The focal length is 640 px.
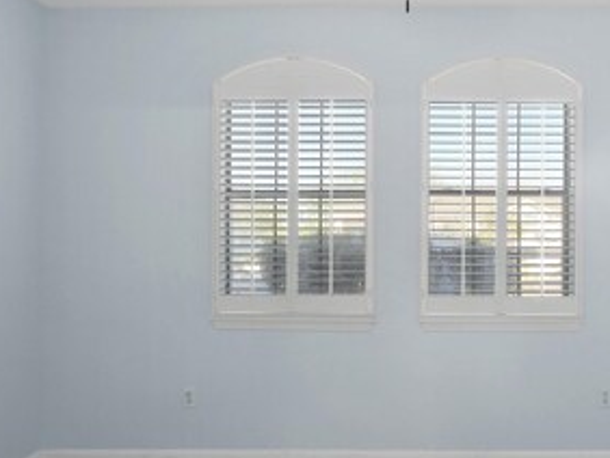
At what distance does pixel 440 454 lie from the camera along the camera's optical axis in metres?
3.78

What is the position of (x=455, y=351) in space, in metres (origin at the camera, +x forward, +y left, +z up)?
(3.83, -0.94, -0.76)

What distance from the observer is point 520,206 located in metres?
3.84

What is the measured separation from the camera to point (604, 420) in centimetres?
369

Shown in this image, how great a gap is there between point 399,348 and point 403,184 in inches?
40.3

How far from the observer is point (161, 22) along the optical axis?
13.8ft

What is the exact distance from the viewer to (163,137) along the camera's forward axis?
13.7 feet

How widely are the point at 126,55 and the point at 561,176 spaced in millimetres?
2842

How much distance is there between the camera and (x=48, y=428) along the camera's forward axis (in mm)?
4138

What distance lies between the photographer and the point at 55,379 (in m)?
4.16

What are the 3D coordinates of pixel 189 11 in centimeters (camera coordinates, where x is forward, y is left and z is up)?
(420, 70, 137)

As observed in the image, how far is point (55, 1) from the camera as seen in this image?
13.7ft

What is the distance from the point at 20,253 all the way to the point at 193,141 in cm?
121

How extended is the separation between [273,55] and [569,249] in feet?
7.33

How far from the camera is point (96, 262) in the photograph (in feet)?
13.7

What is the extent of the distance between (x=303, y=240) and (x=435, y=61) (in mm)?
1403

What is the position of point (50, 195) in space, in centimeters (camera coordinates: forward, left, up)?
(423, 156, 20)

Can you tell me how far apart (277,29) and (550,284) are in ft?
7.71
